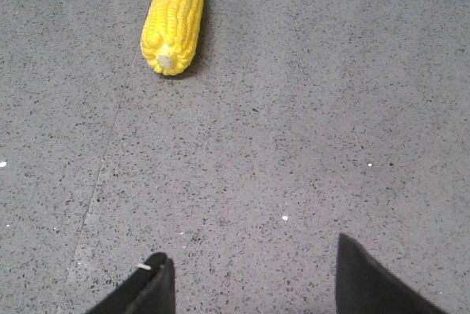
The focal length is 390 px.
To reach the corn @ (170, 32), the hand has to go left.
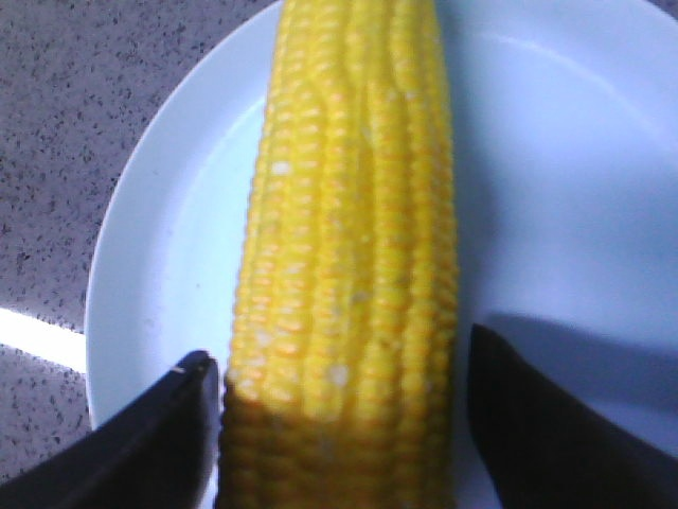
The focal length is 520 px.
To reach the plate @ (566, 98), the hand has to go right.
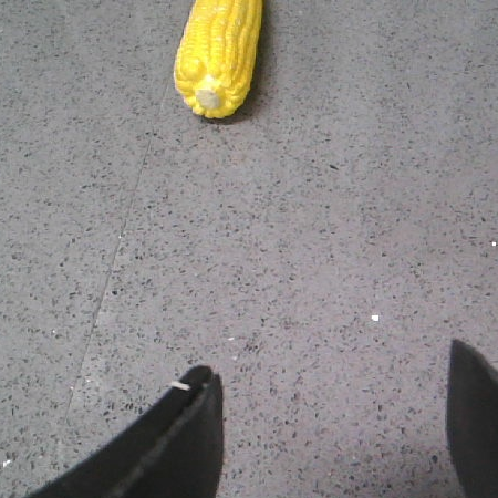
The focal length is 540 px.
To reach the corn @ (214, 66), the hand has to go left.
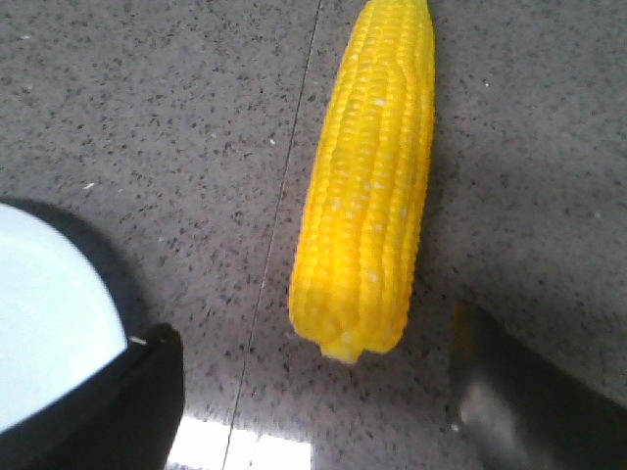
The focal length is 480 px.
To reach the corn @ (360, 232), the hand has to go right.
